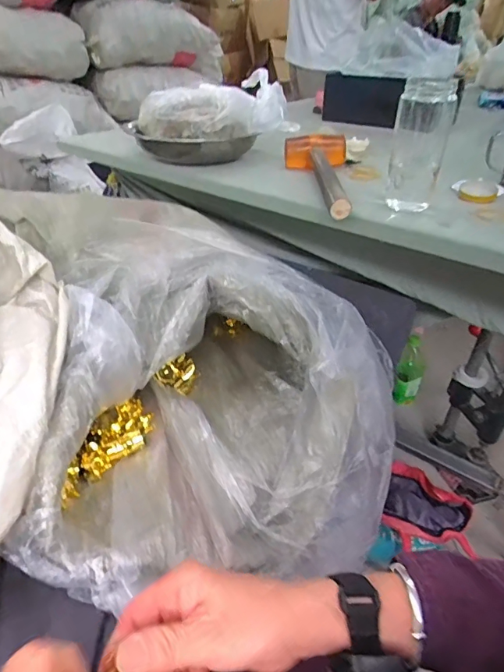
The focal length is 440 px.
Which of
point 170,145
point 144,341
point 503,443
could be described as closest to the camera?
point 144,341

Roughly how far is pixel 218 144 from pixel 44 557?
651 millimetres

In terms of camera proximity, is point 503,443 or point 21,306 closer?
point 21,306

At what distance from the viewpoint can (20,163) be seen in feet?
7.68

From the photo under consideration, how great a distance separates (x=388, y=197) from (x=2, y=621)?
0.64 meters

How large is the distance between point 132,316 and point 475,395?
2.652 ft

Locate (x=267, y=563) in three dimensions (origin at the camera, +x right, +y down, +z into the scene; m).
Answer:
(0.014, 0.217, 0.422)

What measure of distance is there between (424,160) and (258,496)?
0.48 m

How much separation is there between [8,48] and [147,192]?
5.867ft

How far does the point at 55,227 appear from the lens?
0.57 m

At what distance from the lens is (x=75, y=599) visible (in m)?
0.37

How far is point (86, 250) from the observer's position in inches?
22.55

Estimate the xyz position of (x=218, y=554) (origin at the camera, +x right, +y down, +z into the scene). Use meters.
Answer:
(-0.030, 0.201, 0.407)

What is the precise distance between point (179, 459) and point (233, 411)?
0.10 m

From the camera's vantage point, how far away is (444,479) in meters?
1.03

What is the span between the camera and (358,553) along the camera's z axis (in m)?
0.42

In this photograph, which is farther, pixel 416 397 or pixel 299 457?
pixel 416 397

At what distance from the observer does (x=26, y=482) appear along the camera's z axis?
374 mm

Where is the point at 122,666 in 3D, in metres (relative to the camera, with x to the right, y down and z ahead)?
(-0.071, 0.180, 0.241)

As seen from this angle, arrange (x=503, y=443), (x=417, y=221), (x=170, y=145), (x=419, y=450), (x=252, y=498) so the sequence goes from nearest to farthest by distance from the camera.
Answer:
(x=252, y=498) → (x=417, y=221) → (x=170, y=145) → (x=419, y=450) → (x=503, y=443)

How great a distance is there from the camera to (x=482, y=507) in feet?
3.32

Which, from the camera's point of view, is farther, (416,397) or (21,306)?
(416,397)

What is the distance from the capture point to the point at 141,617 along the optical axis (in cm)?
27.9
